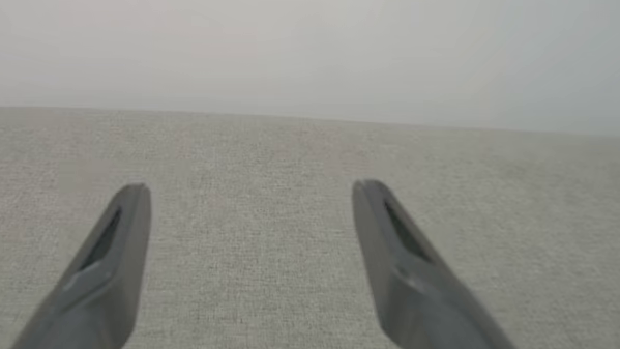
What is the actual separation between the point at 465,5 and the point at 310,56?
19.3 cm

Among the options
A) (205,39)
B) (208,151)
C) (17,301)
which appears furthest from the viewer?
(205,39)

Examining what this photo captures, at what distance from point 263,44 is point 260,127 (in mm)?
198

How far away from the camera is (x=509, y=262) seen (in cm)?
31.7

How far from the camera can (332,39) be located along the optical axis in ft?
2.007

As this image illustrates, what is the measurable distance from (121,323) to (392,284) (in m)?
0.044

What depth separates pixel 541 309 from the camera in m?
0.289

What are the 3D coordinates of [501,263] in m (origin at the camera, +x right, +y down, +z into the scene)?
(0.114, 0.053, 0.316)

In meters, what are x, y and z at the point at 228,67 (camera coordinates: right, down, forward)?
(-0.099, -0.131, 0.609)

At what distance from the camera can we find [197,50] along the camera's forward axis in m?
0.591

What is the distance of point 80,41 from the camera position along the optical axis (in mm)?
563

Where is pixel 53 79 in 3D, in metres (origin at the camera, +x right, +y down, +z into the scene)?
(-0.309, -0.116, 0.580)

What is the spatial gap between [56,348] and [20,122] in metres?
0.416

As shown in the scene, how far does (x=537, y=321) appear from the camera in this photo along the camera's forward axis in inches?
11.06

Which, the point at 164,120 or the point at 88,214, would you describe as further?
the point at 164,120

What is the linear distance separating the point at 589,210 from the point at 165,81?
460mm

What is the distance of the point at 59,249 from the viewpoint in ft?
0.927

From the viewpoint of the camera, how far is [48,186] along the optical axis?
333 mm

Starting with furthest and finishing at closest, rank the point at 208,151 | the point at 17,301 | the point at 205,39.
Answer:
the point at 205,39 → the point at 208,151 → the point at 17,301

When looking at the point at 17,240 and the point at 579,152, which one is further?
the point at 579,152

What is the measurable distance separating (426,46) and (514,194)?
30.4cm

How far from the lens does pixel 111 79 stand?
59.2cm

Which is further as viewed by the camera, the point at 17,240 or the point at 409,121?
the point at 409,121
